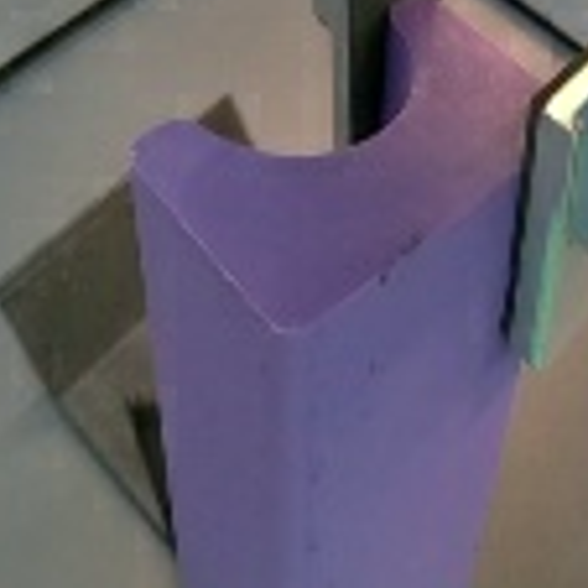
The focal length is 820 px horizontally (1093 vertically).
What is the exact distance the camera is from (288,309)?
109 millimetres

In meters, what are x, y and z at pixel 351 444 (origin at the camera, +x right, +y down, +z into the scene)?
(0.009, 0.018, 0.126)

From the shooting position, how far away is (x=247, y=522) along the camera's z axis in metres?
0.14

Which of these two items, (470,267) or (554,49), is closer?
(470,267)

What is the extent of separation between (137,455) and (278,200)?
22.0 centimetres

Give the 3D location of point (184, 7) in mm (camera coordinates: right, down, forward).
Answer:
(-59, -119, 479)

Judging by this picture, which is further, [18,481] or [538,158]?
[18,481]

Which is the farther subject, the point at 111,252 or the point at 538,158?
the point at 111,252

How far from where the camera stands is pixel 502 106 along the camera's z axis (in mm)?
138

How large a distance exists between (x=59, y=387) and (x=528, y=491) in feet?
0.62

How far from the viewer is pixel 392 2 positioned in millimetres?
152

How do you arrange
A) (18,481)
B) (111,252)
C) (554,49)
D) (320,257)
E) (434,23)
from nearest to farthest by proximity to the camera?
(320,257), (434,23), (18,481), (111,252), (554,49)

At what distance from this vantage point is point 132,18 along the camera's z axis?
1.565 feet

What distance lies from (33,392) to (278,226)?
0.26 meters

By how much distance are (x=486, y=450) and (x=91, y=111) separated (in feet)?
1.05

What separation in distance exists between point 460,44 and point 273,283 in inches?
2.31

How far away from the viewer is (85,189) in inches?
16.15

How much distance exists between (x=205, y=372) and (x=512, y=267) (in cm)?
5.2

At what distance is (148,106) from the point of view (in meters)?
0.44

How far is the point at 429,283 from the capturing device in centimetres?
12.4

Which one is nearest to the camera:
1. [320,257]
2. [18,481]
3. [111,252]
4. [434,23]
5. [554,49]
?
[320,257]

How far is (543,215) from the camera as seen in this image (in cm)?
12.4

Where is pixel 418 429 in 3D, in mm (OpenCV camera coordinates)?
(22, 18, 140)
